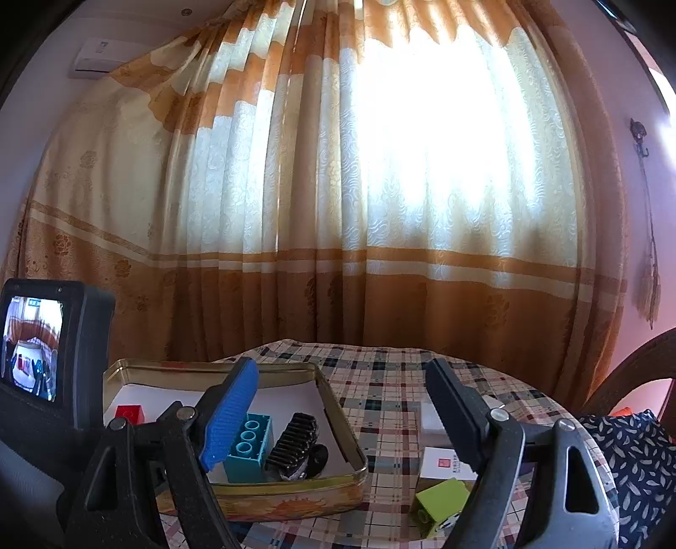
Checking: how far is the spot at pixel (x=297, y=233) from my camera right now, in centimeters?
Around 69.2 centimeters
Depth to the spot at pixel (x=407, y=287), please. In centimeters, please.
Around 61.8 centimeters
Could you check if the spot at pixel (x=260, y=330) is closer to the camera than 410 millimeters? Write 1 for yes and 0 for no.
0
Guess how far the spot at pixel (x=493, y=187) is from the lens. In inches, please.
Around 17.6 inches
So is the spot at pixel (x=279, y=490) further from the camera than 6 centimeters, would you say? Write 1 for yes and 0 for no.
1
